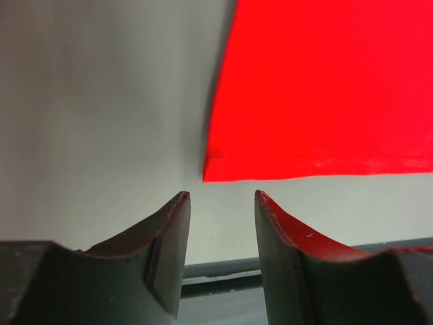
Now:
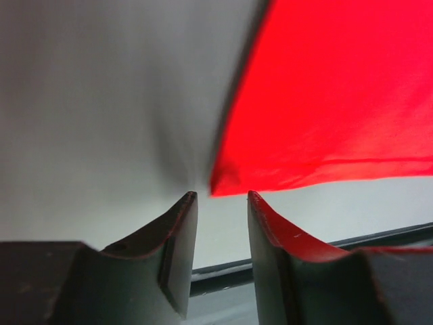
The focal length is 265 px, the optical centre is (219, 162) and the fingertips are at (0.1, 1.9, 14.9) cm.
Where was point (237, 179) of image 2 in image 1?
[226, 167]
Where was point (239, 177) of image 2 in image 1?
[228, 166]
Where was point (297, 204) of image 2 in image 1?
[288, 196]
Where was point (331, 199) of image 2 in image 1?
[323, 194]
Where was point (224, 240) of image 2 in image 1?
[224, 233]
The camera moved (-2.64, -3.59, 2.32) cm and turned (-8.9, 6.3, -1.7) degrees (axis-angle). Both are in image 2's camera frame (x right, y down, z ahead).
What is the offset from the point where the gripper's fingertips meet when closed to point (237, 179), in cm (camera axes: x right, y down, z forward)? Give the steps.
Match in image 1: (226, 167)
Lens distortion: small
With the camera's turn undone = (226, 167) rotated by (8.9, -6.3, 1.7) degrees = (197, 125)
Shift in y = 125 - 179 = -54 px
Pixels from centre = 125 - 162 = -37 px
Depth = (focal length × move down - pixels from centre × move ahead) / shift = (265 × (-3.59) - (-37) × 2.32) / (-54) = (-951.35 - (-85.84)) / (-54) = -865.51 / (-54) = 16.0 cm
Right of the camera = (x - centre x) × depth / focal length = (237 - 219) × 16.0 / 265 = 1.1 cm
Down from the camera = (y - centre y) × depth / focal length = (179 - 162) × 16.0 / 265 = 1.0 cm
Offset = (right, down, depth) - fingertips = (1.1, 1.0, 16.0) - (0.1, 1.9, 14.9) = (1.0, -0.9, 1.1) cm
Between the fingers? maybe
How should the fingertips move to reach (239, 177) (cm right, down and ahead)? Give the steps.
Match in image 1: (228, 166)
Lens distortion: small
With the camera's turn undone = (228, 166) rotated by (8.9, -6.3, 1.7) degrees = (199, 124)
Shift in y = 124 - 177 = -53 px
Pixels from centre = 124 - 162 = -38 px
Depth = (focal length × move down - pixels from centre × move ahead) / shift = (265 × (-3.59) - (-38) × 2.32) / (-53) = (-951.35 - (-88.16)) / (-53) = -863.19 / (-53) = 16.3 cm
Right of the camera = (x - centre x) × depth / focal length = (239 - 219) × 16.3 / 265 = 1.2 cm
Down from the camera = (y - centre y) × depth / focal length = (177 - 162) × 16.3 / 265 = 0.9 cm
Offset = (right, down, depth) - fingertips = (1.2, 0.9, 16.3) - (0.1, 1.9, 14.9) = (1.1, -1.0, 1.4) cm
Between the fingers? no
